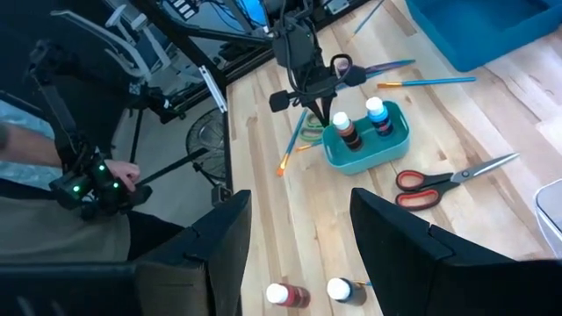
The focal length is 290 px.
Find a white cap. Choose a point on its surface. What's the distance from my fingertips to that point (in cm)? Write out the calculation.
Where the fingertips would meet: pixel (307, 203), depth: about 10.9 cm
White cap: pixel (276, 292), depth: about 42.9 cm
Forward = object depth - fingertip depth = 42.9 - 10.9 = 32.0 cm
Right of the fingertips: about -1.6 cm
Down from the fingertips: about 19.0 cm
Straight-line distance = sqrt(forward^2 + right^2 + down^2) = sqrt(32.0^2 + (-1.6)^2 + 19.0^2) = 37.2 cm
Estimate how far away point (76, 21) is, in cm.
211.0
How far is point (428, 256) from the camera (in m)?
0.06
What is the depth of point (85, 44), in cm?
238.5
